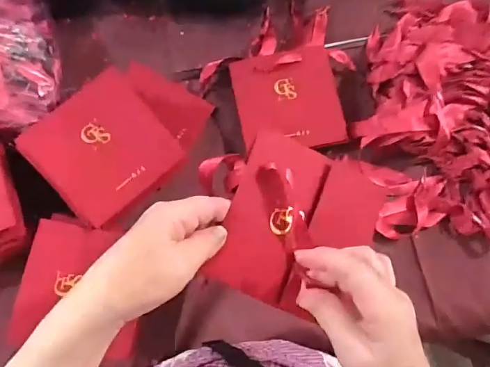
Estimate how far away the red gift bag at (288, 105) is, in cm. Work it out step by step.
Edges: (237, 112), (337, 91)
Physical size: about 14.4 cm
Size in the image = sqrt((337 - 237)^2 + (112 - 91)^2) = 102 px
Focal length: about 410 px
Distance = focal length * physical size / size in the image = 410 * 14.4 / 102 = 57.9 cm
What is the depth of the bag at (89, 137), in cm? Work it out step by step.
Edges: (52, 186), (149, 107)
Physical size: about 15.4 cm
Size in the image = sqrt((149 - 52)^2 + (186 - 107)^2) = 125 px
Distance = focal length * physical size / size in the image = 410 * 15.4 / 125 = 50.5 cm
